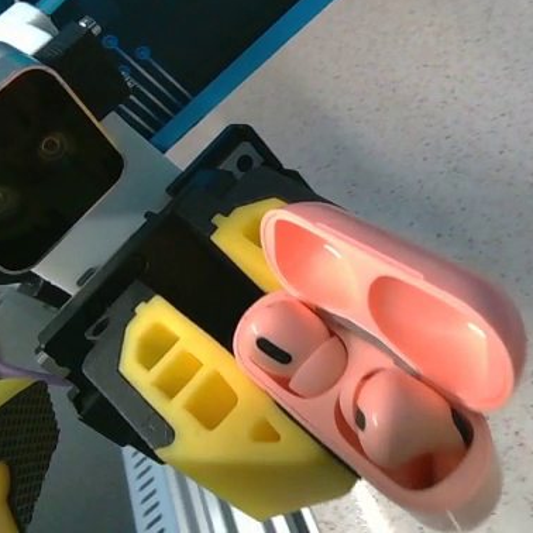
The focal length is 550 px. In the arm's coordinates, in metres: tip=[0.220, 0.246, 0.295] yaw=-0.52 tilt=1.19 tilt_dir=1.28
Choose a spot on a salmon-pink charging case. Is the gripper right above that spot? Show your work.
Salmon-pink charging case: at (423, 323)
Where the gripper would land: (342, 417)
Gap right in the picture ≈ 0.019 m
Gap up in the picture ≈ 0.011 m
Picture right, in the arm's axes = (cos(yaw), sin(yaw)) = (cos(-0.52), sin(-0.52)) = (0.868, -0.497)
Picture up, in the arm's axes = (-sin(yaw), cos(yaw)) = (0.497, 0.868)
Move = gap right × picture right + gap up × picture up = 0.019 × (0.868, -0.497) + 0.011 × (0.497, 0.868) = (0.022, 0.000) m
Goal = tip + move = (0.220, 0.246) + (0.022, 0.000) = (0.242, 0.246) m
Distance to move = √(0.022² + 0.000²) = 0.022 m
Lined up (within 0.02 m)? 0.022 ≥ 0.02, so no
